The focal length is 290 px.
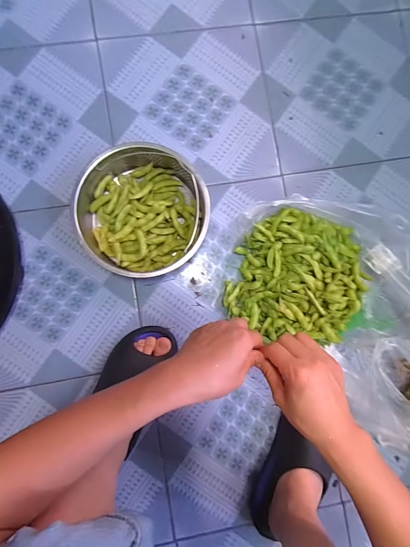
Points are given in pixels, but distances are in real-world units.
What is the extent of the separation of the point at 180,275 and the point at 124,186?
184mm

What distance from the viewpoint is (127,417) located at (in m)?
0.26

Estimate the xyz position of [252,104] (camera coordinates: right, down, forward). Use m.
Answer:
(0.091, -0.322, 0.561)

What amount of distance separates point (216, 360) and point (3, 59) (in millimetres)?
652

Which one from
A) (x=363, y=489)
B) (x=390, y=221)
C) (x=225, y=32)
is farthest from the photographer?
(x=225, y=32)

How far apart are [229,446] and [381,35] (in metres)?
0.84

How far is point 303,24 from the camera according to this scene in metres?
0.58

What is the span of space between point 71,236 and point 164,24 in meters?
0.44

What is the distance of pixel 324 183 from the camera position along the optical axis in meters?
0.56

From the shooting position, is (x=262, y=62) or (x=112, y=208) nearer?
(x=112, y=208)

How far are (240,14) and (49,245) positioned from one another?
56.7 cm

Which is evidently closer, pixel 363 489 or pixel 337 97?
pixel 363 489

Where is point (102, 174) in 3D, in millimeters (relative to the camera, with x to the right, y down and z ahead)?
(-178, -172, 513)

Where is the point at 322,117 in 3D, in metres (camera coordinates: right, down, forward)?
(0.228, -0.302, 0.572)

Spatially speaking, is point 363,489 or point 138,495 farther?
point 138,495

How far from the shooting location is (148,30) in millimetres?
557

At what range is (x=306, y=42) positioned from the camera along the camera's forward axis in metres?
0.57

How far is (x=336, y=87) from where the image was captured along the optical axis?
0.57 metres

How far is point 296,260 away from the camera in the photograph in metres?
0.50

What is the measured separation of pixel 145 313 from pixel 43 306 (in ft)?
0.57

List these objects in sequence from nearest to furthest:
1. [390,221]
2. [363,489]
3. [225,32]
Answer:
1. [363,489]
2. [390,221]
3. [225,32]

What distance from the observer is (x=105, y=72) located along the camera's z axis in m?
0.55

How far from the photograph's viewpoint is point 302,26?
57.7 cm
